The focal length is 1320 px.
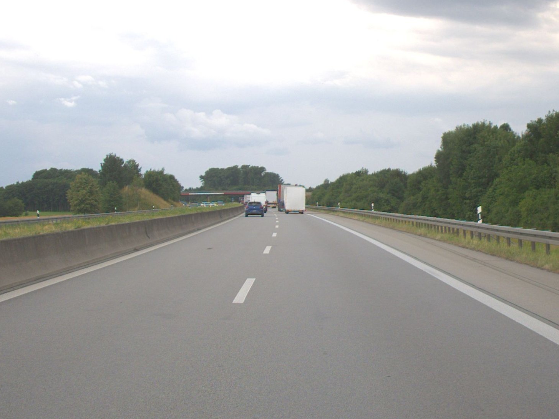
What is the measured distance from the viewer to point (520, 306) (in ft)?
60.7

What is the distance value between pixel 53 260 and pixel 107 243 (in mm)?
7048

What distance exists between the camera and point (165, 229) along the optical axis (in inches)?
1825

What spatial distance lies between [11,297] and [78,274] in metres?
6.22

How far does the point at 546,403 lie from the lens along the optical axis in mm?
9842

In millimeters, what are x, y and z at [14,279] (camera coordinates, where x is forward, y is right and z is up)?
(22058, -4430, -1152)

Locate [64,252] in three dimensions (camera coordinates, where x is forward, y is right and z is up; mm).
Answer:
(27033, -4412, -865)

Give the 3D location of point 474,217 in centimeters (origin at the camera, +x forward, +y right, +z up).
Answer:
(4917, 728, -30)

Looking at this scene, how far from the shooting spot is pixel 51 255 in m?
25.7

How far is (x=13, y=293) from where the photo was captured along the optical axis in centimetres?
2037

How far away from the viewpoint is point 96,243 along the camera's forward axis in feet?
102

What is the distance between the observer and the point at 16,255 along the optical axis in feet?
74.5

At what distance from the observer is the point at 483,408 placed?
9589 mm

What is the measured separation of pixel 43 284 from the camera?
2277 centimetres

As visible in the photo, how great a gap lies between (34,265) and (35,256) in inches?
11.2

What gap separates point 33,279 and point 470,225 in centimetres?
2746

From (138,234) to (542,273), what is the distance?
15.9 m

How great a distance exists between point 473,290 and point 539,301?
7.70 ft
